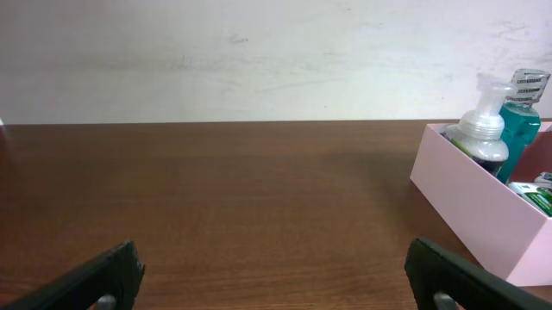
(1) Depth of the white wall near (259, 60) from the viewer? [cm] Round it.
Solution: 56
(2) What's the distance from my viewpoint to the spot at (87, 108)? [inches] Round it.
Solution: 24
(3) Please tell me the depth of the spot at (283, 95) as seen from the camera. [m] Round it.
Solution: 0.60
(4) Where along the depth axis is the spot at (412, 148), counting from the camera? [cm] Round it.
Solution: 52
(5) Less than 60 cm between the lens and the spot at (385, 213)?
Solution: yes
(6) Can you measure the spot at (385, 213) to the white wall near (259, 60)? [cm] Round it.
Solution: 38
